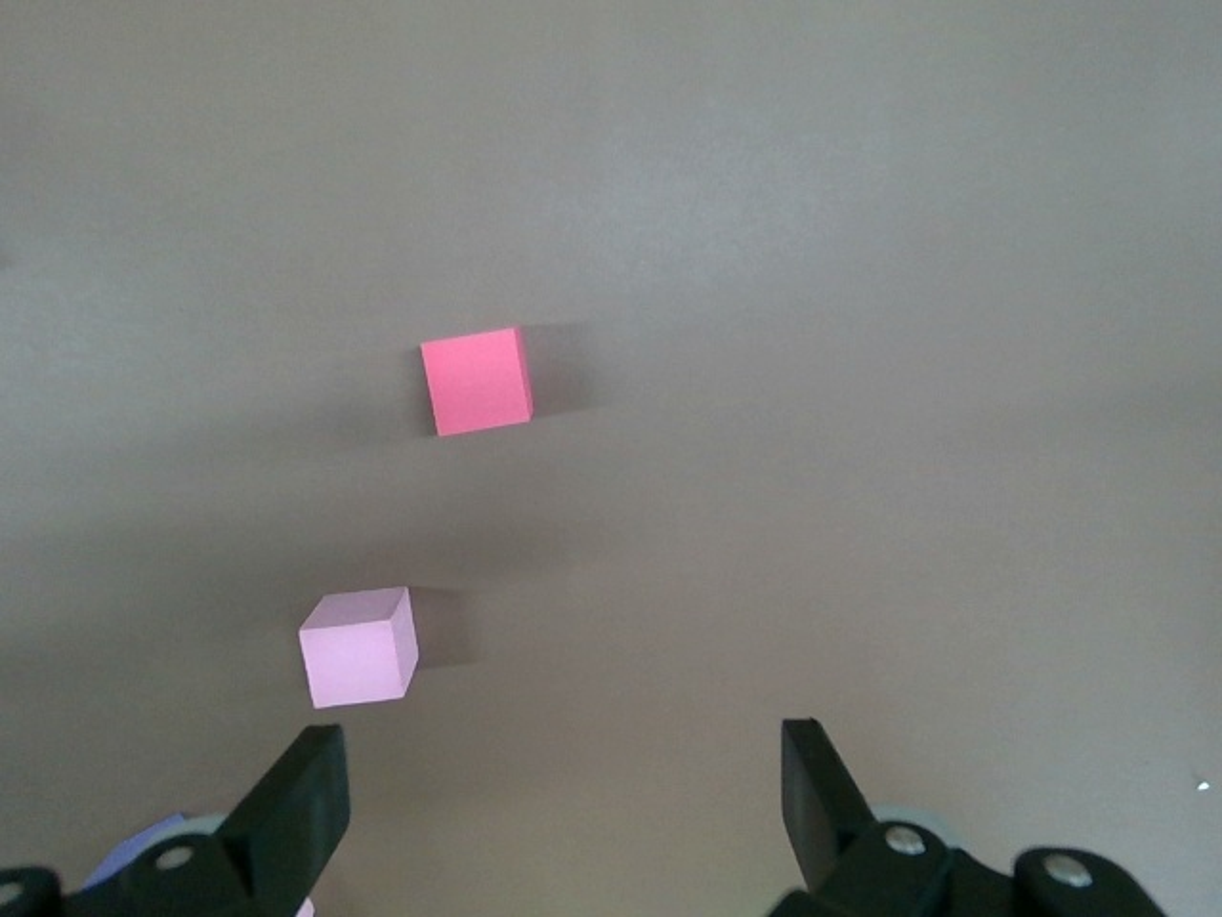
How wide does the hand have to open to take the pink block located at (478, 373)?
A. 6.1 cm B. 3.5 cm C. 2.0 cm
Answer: A.
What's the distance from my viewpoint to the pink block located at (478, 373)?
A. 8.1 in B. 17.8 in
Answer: B.
